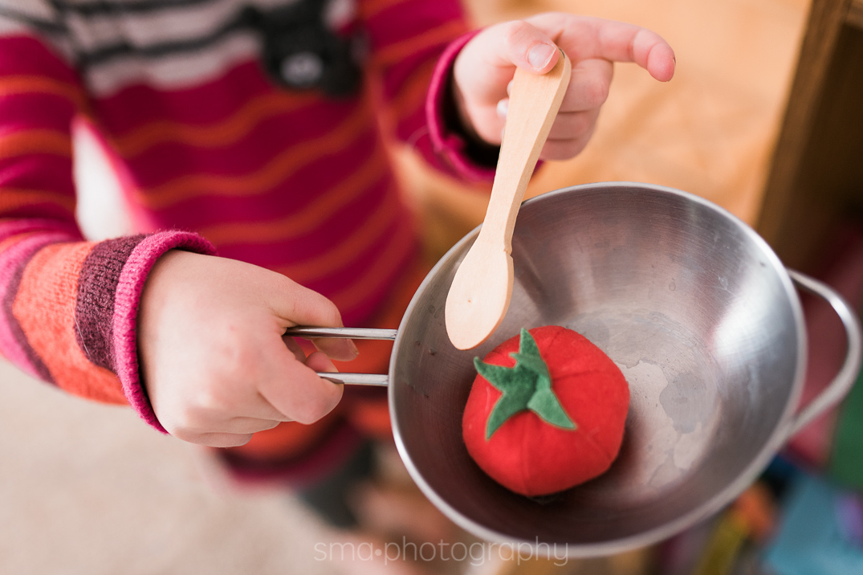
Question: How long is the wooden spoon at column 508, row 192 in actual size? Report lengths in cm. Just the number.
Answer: 10.5

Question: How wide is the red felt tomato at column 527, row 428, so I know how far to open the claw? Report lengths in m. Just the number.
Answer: 0.058

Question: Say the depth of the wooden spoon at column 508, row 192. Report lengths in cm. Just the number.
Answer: 31.0

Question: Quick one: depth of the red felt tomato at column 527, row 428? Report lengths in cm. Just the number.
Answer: 30.9

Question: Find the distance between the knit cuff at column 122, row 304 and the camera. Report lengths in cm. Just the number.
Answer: 29.8

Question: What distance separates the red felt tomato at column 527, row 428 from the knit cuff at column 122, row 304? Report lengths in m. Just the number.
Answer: 0.140

